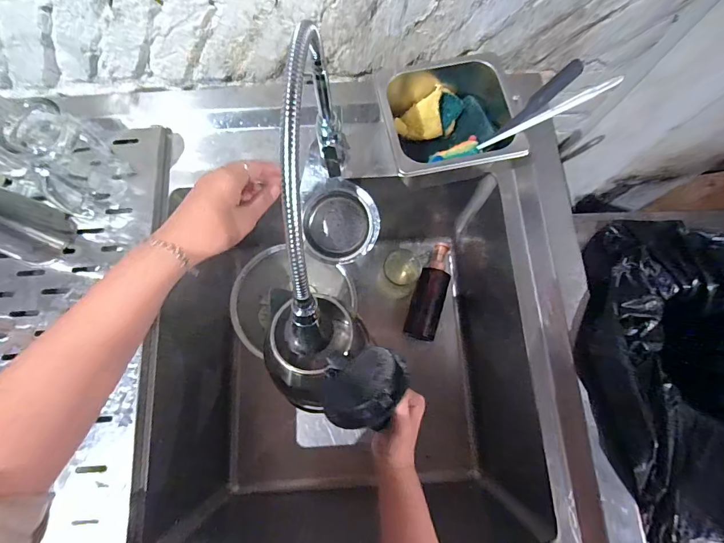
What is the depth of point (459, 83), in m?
0.49
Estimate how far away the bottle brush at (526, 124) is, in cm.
47.9
